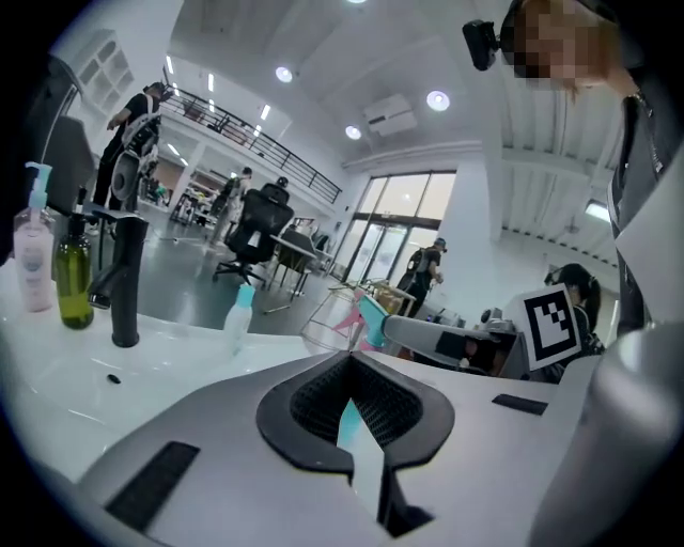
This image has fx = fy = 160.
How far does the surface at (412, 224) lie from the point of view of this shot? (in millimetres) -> Approx. 4228 millimetres
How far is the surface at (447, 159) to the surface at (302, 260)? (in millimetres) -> Approx. 4747 millimetres
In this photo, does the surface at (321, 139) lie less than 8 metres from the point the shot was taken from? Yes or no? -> Yes
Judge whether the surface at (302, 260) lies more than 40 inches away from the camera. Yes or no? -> Yes
